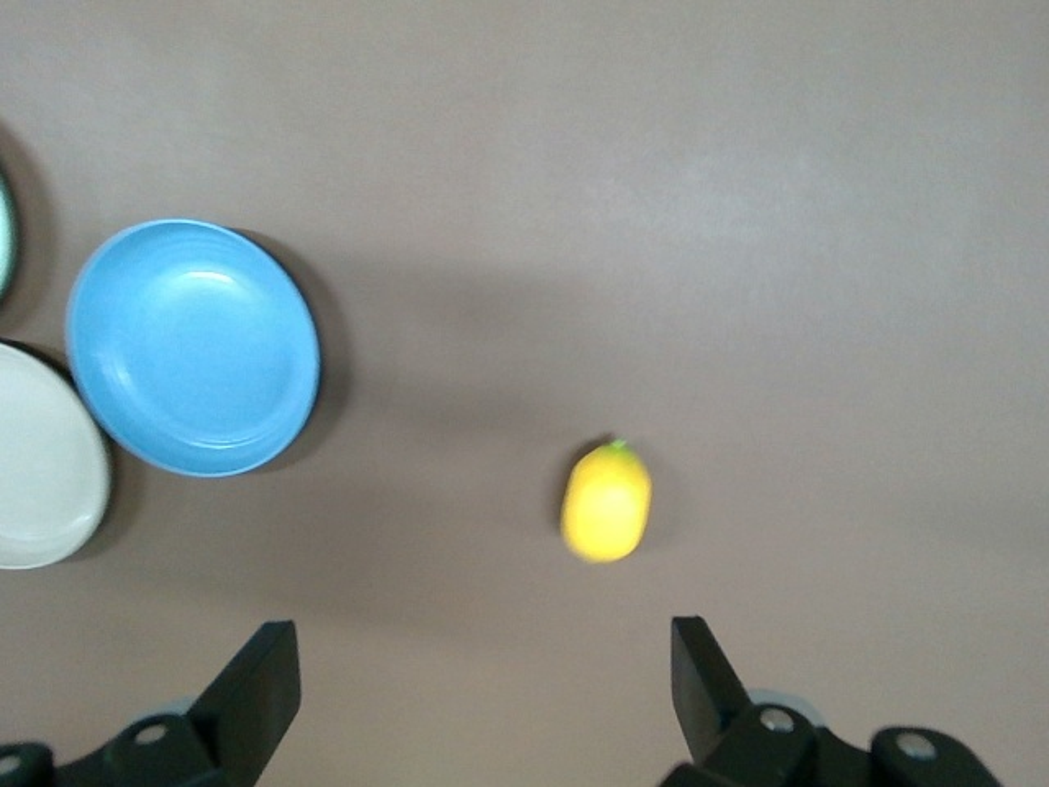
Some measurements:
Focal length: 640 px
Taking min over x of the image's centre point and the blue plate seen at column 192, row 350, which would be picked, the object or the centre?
the object

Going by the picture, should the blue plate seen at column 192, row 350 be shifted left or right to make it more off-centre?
left

